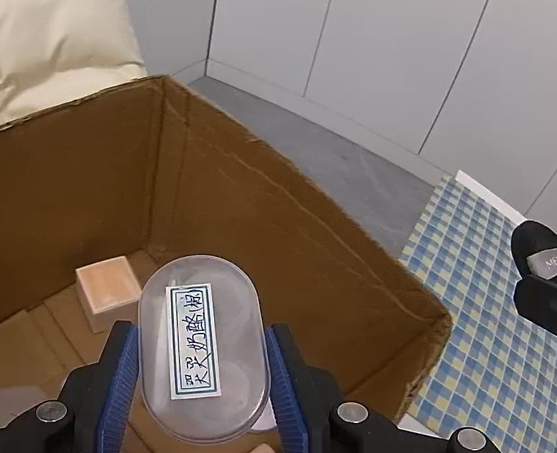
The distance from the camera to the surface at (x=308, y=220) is eleven inches.
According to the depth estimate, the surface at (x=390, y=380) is nine inches from the camera.
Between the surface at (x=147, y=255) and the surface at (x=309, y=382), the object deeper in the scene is the surface at (x=147, y=255).
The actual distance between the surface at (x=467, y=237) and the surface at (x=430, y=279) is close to five inches.
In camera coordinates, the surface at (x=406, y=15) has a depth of forty-four inches.
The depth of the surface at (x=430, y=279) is nineteen inches.
